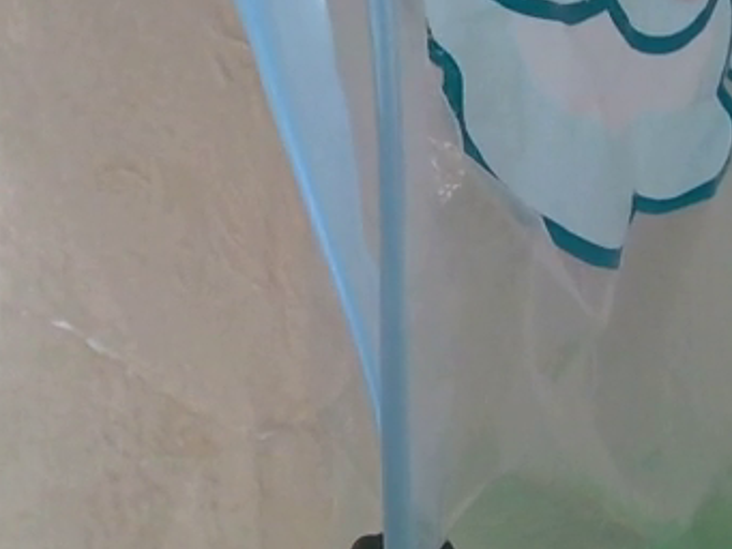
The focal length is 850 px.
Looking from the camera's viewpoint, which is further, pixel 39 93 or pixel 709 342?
pixel 709 342

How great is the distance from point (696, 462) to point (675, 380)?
0.079 feet

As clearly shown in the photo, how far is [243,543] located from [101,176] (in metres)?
0.100

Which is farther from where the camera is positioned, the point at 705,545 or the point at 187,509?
the point at 705,545

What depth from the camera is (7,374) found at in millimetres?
208

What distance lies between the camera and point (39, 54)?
0.715 ft

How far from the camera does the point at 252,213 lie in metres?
0.224

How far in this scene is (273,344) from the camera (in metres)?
0.221

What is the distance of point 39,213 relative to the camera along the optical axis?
214 millimetres

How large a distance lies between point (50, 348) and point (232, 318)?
0.045 meters

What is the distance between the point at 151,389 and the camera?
8.44 inches

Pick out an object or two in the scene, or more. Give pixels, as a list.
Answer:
- zipper [391, 324]

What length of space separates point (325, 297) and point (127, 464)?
0.065 metres

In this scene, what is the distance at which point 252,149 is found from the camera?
22.6 centimetres

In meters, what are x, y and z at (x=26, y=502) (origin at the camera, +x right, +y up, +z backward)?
(-0.082, -0.056, -0.206)

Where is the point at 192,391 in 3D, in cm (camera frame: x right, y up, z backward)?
(-4.4, -3.0, -21.6)

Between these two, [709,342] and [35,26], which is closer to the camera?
[35,26]

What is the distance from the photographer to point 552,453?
0.733 ft
